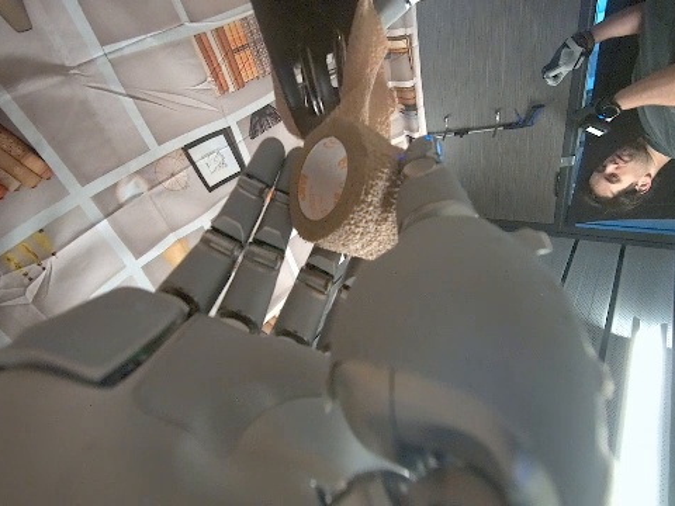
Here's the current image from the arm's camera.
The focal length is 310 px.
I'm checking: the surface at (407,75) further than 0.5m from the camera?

yes

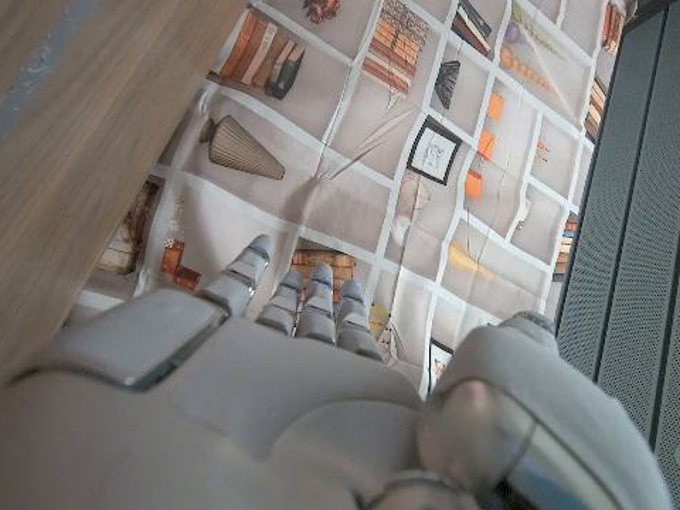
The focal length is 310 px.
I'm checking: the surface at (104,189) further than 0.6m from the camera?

no

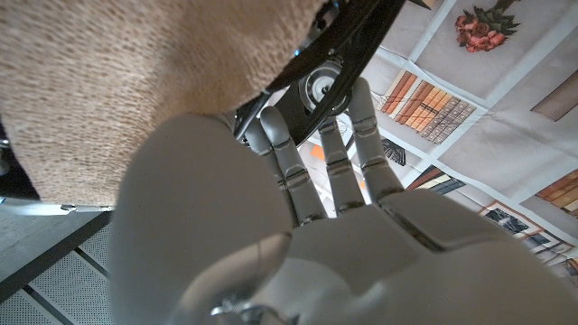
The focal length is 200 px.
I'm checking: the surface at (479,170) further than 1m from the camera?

no

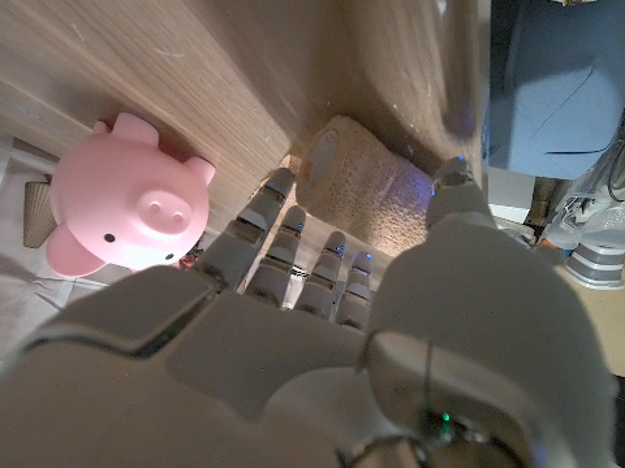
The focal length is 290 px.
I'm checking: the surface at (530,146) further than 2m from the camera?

no

